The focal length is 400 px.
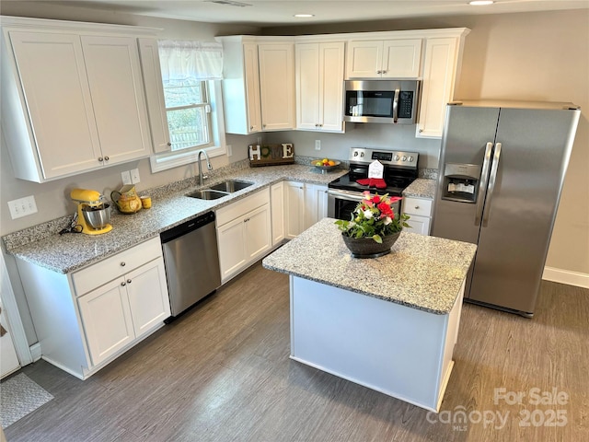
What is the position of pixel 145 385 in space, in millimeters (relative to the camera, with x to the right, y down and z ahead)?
(-1001, 1106, 2682)

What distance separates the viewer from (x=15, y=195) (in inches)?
103

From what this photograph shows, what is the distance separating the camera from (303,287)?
2.59 m

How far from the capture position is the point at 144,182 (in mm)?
3523

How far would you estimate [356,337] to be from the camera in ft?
8.24

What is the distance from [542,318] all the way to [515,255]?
0.62 m

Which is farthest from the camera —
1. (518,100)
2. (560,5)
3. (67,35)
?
(518,100)

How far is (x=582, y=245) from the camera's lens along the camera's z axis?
12.2 ft

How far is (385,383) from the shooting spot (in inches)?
99.7

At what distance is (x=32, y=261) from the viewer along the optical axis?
2498 mm

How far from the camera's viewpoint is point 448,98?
143 inches

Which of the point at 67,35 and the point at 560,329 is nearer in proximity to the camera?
the point at 67,35

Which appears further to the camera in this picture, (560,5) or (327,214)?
(327,214)

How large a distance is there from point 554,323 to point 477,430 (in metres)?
1.49

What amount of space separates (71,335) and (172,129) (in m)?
2.05

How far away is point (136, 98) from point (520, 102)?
3131 millimetres

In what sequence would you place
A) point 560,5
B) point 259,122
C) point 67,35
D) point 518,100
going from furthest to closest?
point 259,122 → point 518,100 → point 560,5 → point 67,35

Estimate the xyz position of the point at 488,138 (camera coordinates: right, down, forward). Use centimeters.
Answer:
(149, -63, 307)

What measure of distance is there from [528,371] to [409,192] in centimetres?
170

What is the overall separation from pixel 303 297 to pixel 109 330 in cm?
135

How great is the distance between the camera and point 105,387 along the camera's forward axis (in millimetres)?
2668

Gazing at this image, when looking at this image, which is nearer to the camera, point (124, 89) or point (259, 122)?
point (124, 89)

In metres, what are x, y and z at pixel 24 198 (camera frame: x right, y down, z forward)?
(-1.80, -0.15, 2.66)
